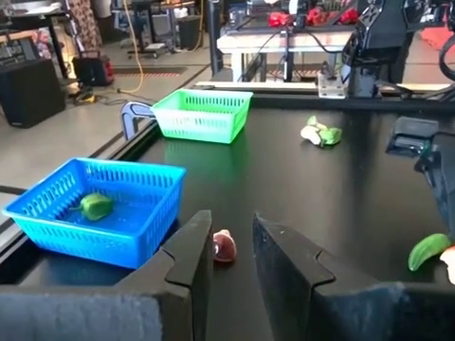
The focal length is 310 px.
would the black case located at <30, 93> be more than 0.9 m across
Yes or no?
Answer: No
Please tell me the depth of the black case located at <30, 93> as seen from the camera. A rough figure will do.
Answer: The camera is 3.16 m from the black case located at <30, 93>.
